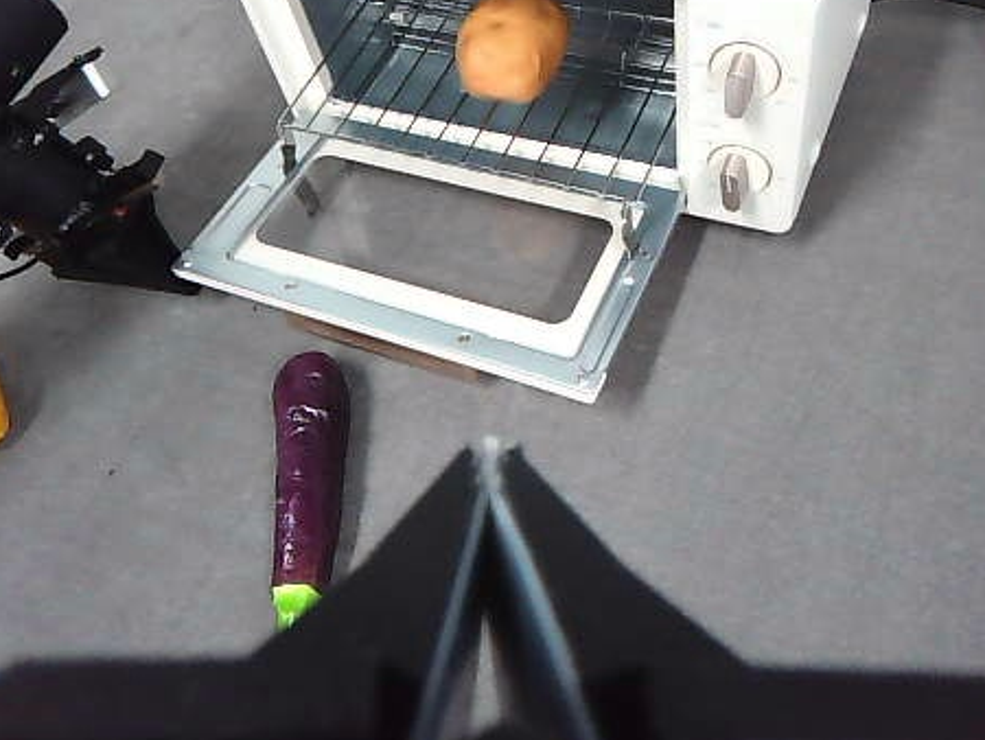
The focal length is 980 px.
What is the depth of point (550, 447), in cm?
57.5
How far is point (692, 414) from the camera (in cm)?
57.4
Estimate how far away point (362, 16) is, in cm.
71.2
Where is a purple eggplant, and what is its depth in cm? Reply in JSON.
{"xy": [311, 390], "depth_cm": 57.8}
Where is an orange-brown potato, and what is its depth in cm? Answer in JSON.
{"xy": [511, 47], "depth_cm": 57.8}
